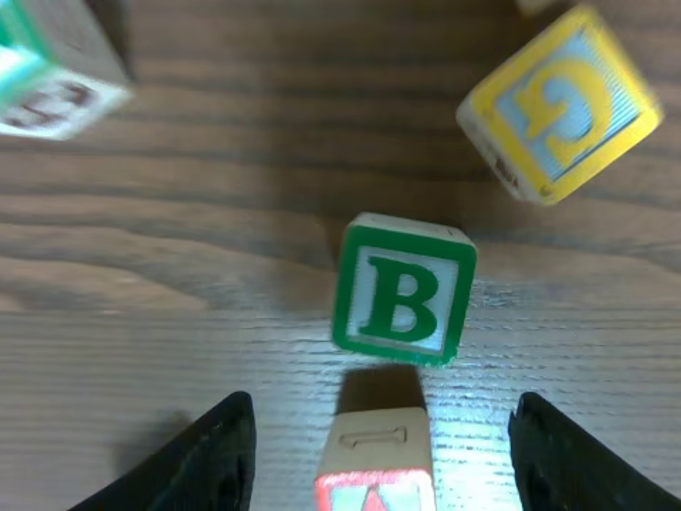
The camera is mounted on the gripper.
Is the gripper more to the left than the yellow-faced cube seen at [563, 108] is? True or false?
True.

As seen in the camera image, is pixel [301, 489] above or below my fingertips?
Below.

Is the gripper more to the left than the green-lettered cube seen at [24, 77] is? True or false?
False.

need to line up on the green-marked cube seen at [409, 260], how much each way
0.8 cm to the right, then 2.6 cm up.

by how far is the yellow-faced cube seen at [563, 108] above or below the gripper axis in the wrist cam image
5.7 cm up.

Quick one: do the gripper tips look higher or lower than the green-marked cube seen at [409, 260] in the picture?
Lower.

